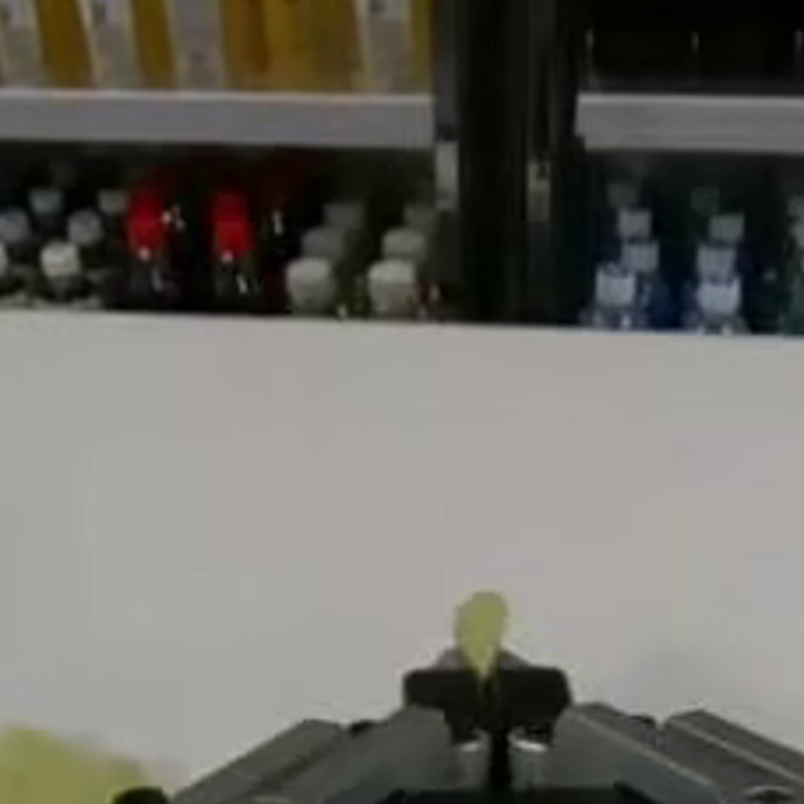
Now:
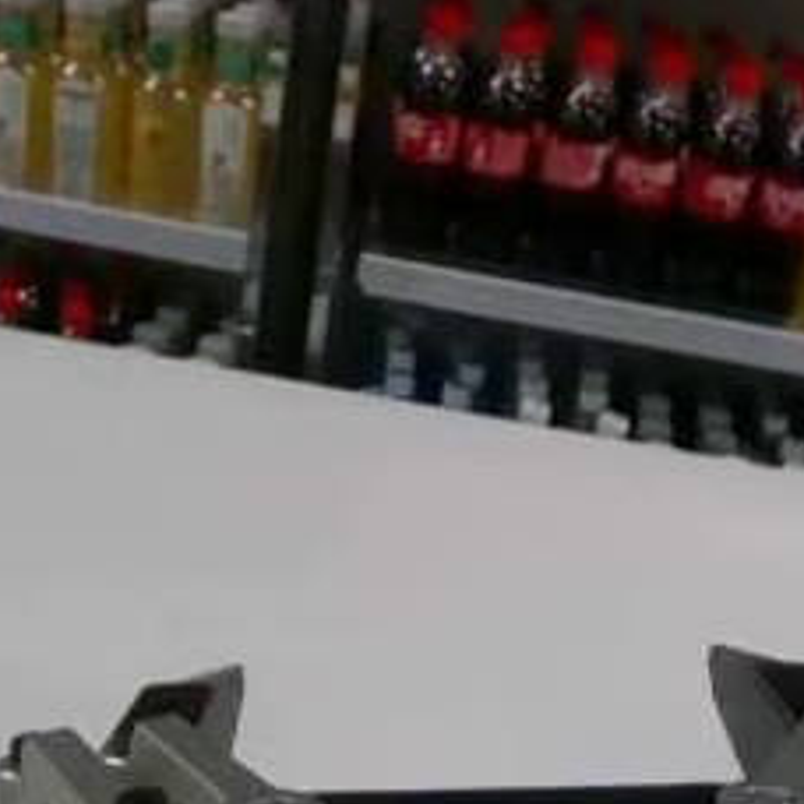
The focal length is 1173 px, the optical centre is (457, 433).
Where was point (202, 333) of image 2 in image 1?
[386, 228]
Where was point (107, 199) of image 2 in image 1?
[245, 82]
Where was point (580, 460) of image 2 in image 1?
out of view
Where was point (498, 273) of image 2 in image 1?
[767, 91]
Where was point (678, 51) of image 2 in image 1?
out of view
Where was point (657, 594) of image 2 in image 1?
out of view
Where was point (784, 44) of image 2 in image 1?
out of view
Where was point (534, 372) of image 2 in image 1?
out of view
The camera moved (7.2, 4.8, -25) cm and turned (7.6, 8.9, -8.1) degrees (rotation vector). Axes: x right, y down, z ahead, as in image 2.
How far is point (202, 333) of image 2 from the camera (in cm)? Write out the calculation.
Same point in image 1: (386, 228)
Lens distortion: small
Corrected for the turn = (386, 228) rotated by (-7.6, -8.9, 8.1) degrees = (222, 362)
Disparity in y = 362 - 333 = 29 px
Pixels from centre = 362 - 433 = -71 px
Depth = (focal length * move down - pixels from centre * move ahead) / disparity = (1173 * 4.8 - (-71) * (-25)) / 29 = (5630.4 - 1775) / 29 = 3855.4 / 29 = 132.9 cm
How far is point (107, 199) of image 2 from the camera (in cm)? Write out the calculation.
Same point in image 1: (245, 82)
Lens distortion: small
Corrected for the turn = (245, 82) rotated by (-7.6, -8.9, 8.1) degrees = (102, 197)
Disparity in x = 102 - 107 = -5 px, too small to triangulate
Depth ~ 114.8 cm
